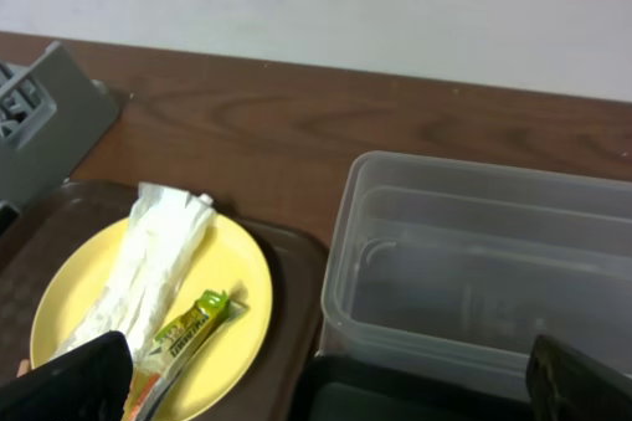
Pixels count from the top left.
What's the lateral misalignment of the yellow plate seen at (230, 265) relative to the jaws? I need it in centimeters. Tell me briefly. Probably 8.3 centimeters left.
Along the direction of approach, how far does the yellow plate seen at (230, 265) lie ahead of the tips? I need it in centimeters. Tell me briefly. Roughly 23.0 centimeters.
